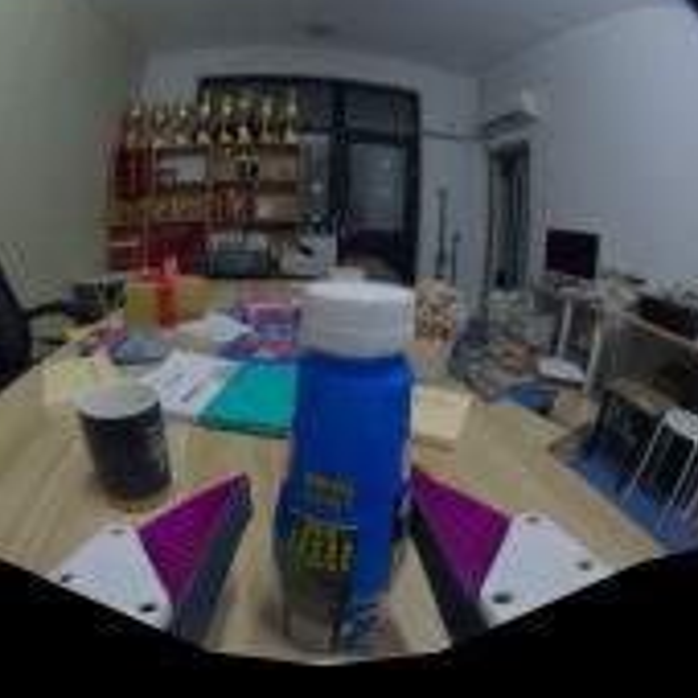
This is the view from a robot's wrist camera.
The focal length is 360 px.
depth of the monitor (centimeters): 229
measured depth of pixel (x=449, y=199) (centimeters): 364
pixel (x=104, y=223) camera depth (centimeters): 255
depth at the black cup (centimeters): 23
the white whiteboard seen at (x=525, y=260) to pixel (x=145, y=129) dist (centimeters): white whiteboard not visible
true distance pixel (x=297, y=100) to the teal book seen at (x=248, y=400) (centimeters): 340
